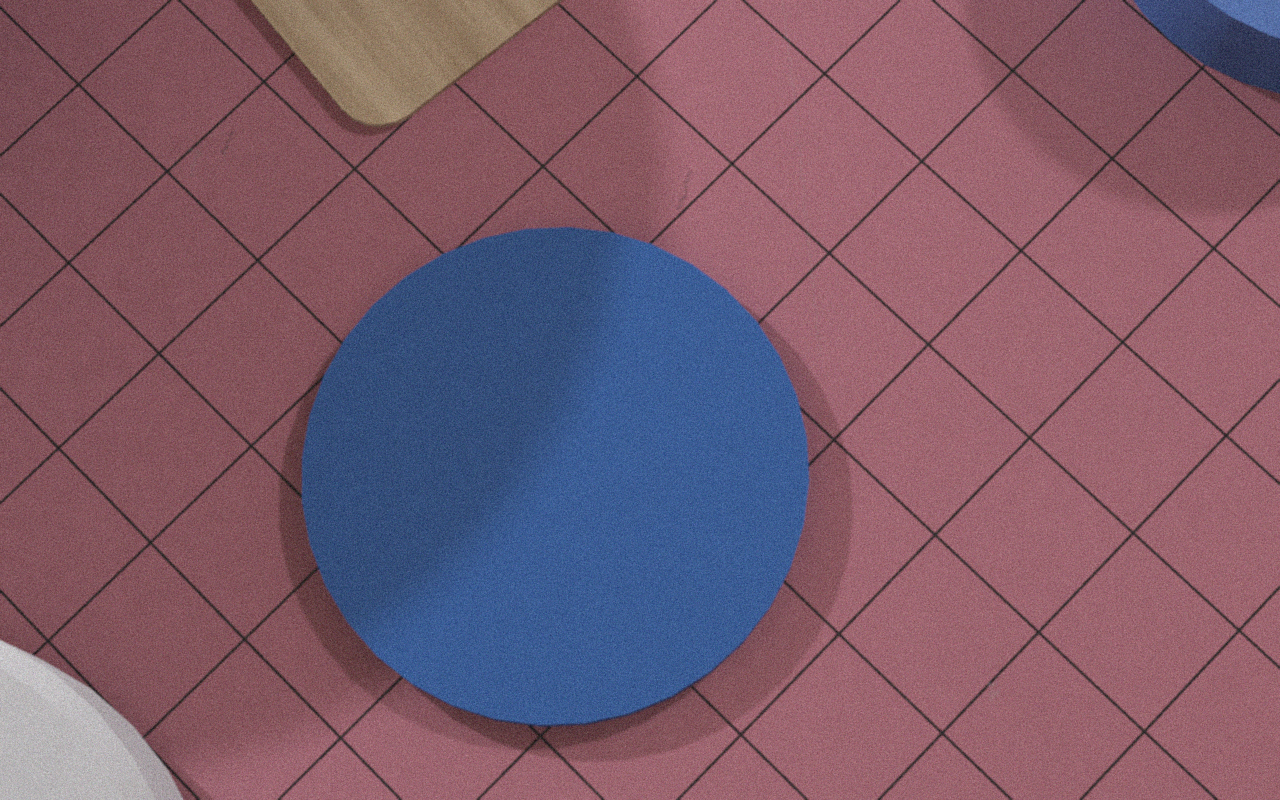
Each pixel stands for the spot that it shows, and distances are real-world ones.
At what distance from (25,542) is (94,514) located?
1.4 centimetres

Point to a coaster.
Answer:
(555, 476)

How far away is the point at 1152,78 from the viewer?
18.22 inches

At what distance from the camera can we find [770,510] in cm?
44.0

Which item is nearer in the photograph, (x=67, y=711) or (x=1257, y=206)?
(x=67, y=711)

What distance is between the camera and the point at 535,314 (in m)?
0.45

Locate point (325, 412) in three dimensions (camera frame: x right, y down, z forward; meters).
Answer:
(-0.060, 0.002, 0.447)

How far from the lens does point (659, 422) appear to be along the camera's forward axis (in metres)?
0.45

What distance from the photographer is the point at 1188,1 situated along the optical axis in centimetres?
44.6

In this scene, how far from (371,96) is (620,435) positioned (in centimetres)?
8.6

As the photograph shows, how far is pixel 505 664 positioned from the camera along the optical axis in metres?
0.43

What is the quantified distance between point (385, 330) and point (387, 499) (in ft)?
0.11

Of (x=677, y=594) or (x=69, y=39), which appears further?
(x=69, y=39)

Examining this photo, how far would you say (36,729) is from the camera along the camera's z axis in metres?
0.40

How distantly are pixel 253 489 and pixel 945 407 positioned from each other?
134 millimetres

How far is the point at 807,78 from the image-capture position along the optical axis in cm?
46.5

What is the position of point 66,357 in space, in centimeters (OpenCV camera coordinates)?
(-11.2, -0.8, 45.5)
